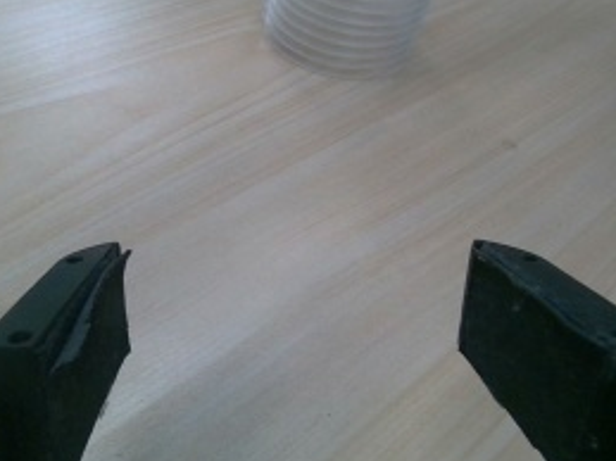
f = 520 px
Operator: Need the farther of the spot at (143, 122) and the spot at (434, 70) from the camera.
Robot: spot at (434, 70)
Operator: Hey, which is nearer the camera, the spot at (564, 198) or the spot at (562, 105)?
Robot: spot at (564, 198)
Operator: camera to the spot at (367, 224) distance pls
I need it in centimeters.
Robot: 18.2
Operator: Depth reading at the spot at (422, 177), in centimeters?
Robot: 20.2
